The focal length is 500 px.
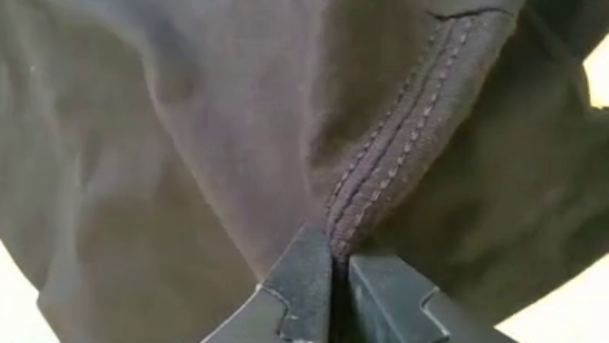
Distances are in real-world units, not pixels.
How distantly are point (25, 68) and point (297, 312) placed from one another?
211mm

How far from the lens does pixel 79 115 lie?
210 millimetres

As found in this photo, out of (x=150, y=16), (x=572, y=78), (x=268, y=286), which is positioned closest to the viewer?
(x=268, y=286)

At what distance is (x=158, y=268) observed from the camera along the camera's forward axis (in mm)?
213

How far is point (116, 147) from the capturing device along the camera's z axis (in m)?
0.208

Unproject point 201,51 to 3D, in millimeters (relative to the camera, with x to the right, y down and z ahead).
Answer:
(-38, -44, 182)

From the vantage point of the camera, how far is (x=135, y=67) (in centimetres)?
19.6

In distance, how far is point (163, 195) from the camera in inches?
8.01

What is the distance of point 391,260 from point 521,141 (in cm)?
7.4

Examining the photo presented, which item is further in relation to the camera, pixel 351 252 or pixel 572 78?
pixel 572 78

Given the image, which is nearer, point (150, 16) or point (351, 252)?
point (351, 252)

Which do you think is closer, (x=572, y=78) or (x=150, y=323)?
(x=572, y=78)

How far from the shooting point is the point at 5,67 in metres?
0.231

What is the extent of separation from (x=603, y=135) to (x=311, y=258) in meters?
0.101

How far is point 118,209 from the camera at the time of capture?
0.686 feet

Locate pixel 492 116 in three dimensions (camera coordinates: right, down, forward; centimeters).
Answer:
(5.2, -1.5, 14.1)

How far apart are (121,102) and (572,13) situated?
163 mm

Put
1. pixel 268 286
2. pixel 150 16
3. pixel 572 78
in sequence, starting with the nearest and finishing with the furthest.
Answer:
pixel 268 286 < pixel 572 78 < pixel 150 16

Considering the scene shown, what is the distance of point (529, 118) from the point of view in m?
0.142

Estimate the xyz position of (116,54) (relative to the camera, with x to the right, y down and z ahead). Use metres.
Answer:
(-0.077, -0.048, 0.199)

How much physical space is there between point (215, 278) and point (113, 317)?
0.059 m

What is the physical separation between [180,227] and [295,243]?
11.9 centimetres

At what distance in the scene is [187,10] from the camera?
0.605 ft
